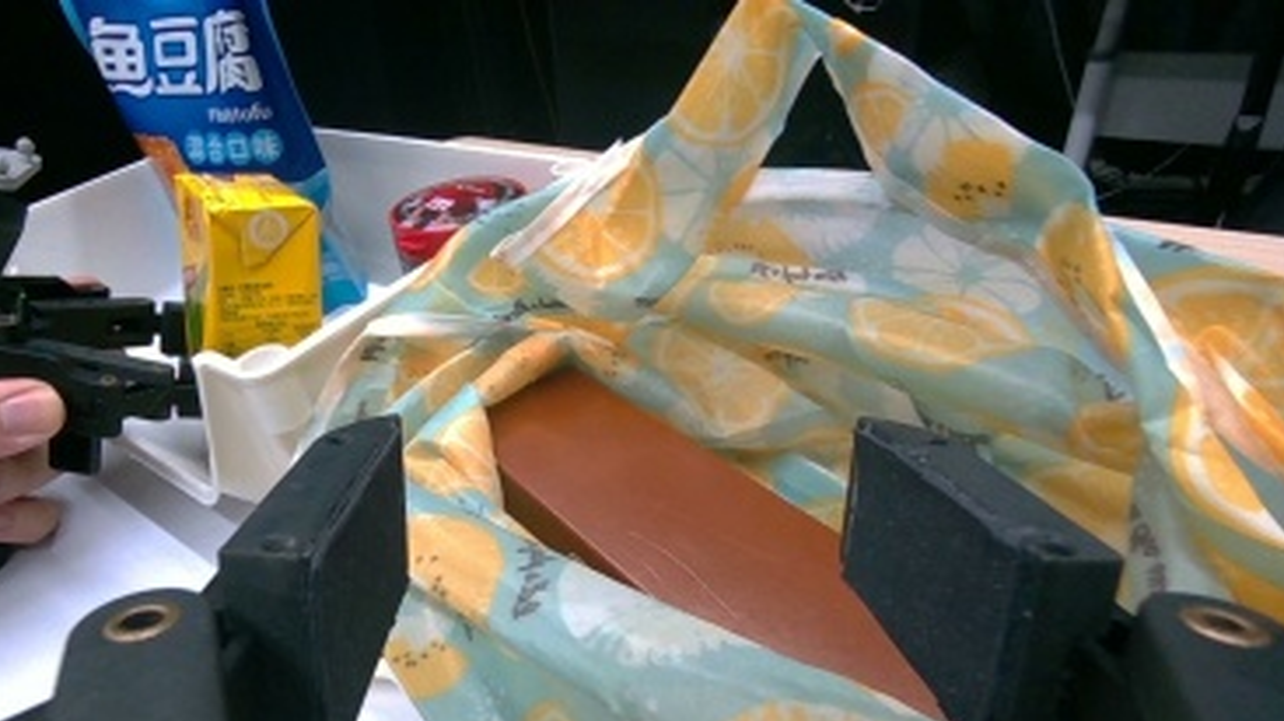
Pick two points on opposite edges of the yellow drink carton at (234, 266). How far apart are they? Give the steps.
Real size ≈ 5.4 cm
Edges: (183, 266), (320, 266)
Size in pixels = 320 - 183 = 137 px
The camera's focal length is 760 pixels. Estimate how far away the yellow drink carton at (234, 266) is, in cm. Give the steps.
Distance from the camera = focal length × real size / size in pixels = 760 × 5.4 / 137 = 30.0 cm
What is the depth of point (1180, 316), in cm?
15.3
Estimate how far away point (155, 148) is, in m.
0.408
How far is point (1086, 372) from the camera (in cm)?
17.9
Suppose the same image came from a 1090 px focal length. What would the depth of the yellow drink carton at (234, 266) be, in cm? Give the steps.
Distance from the camera = focal length × real size / size in pixels = 1090 × 5.4 / 137 = 43.0 cm
